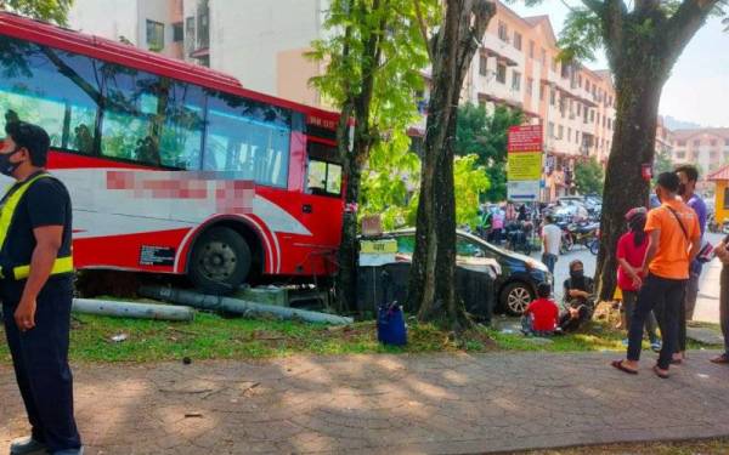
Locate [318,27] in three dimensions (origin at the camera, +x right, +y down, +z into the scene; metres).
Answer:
(-1.98, -8.72, 27.31)

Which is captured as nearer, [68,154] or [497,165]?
[68,154]

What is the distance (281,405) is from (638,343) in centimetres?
349

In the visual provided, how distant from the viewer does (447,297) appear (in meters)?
7.18

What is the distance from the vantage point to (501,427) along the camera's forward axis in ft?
14.6

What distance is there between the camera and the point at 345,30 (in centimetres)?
1027

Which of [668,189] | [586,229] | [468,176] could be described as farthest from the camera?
[586,229]

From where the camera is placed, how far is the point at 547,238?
1471 cm

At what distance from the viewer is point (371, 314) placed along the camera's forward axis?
32.1ft

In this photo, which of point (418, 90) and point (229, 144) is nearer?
point (229, 144)

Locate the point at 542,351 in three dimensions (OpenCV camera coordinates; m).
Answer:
(2.00, 1.39, 7.07)

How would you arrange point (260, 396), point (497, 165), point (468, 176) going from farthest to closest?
point (497, 165), point (468, 176), point (260, 396)

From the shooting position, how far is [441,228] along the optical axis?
721cm

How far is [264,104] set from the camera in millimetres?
9406

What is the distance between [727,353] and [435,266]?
317cm

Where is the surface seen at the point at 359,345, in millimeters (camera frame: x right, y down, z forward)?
(-57, 1229, 6551)

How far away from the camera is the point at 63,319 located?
347 cm

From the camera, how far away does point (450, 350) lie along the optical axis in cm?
661

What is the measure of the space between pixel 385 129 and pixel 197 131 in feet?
11.9

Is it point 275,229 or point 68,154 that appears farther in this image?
point 275,229

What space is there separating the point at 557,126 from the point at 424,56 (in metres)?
51.0

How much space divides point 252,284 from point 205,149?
221 centimetres

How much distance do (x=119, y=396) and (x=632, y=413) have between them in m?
3.92
